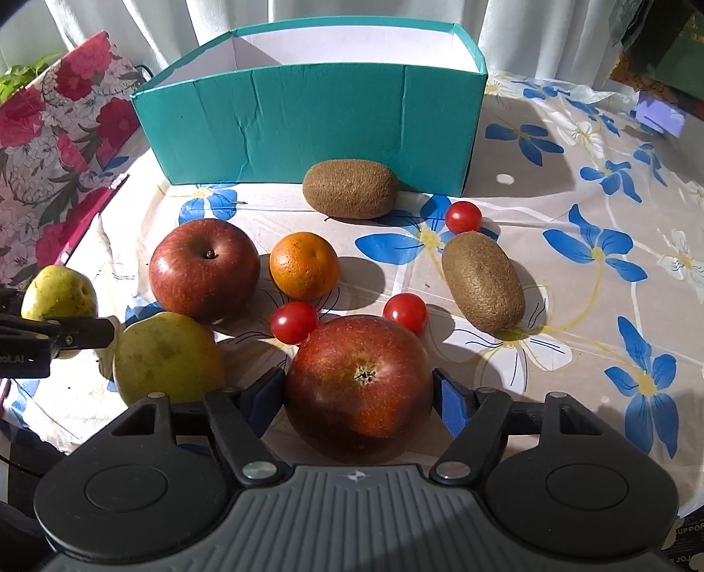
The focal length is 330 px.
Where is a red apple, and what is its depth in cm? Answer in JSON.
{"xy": [357, 400], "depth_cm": 10.8}
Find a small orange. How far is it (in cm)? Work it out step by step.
Position in the image: (304, 265)
Endpoints: (270, 273), (337, 257)
Apparent span = sqrt((337 - 270)^2 + (273 - 257)^2) = 69 px
True span ≈ 4.0 cm
Depth = focal length * true span / apparent span = 330 * 4.0 / 69 = 19.1 cm
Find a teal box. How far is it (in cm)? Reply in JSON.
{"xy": [265, 102], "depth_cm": 20.0}
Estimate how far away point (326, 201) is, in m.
0.225
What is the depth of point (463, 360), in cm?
18.3
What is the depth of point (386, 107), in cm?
19.6
